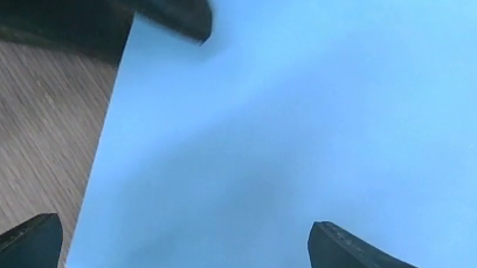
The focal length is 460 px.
the paper at column 371, row 90 distance along gripper axis:
8 centimeters.
required lateral move for the paper at column 371, row 90:
Right.
